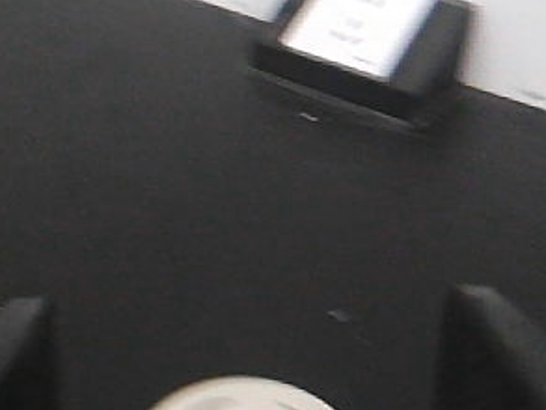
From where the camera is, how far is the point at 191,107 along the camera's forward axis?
2.210ft

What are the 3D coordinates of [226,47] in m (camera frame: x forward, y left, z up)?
(0.766, 0.039, 0.133)

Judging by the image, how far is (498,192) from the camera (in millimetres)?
609

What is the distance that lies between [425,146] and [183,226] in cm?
19.9

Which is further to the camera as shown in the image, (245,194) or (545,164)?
(545,164)

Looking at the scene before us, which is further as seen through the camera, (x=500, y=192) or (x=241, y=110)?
(x=241, y=110)

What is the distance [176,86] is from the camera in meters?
0.70

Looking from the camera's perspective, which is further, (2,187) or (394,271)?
(2,187)

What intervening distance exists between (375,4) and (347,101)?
3.20 inches

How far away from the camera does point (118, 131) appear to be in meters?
0.64

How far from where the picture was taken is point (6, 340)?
0.10m

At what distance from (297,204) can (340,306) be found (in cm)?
9.8

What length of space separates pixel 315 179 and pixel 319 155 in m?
0.03

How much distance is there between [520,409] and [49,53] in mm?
679

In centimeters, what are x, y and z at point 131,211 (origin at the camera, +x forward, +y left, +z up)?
(55.8, 8.6, -0.4)

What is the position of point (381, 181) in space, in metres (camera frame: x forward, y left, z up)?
(0.611, -0.072, 0.016)

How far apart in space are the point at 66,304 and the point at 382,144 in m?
0.27

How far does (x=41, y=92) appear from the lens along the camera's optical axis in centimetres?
67.4

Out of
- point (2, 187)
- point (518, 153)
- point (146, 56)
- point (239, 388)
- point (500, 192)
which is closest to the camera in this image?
point (239, 388)

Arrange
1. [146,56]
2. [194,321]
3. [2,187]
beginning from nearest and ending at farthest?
[194,321], [2,187], [146,56]

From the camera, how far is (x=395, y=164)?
63.0 cm

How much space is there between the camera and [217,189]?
0.59m

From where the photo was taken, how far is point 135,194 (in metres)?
0.57
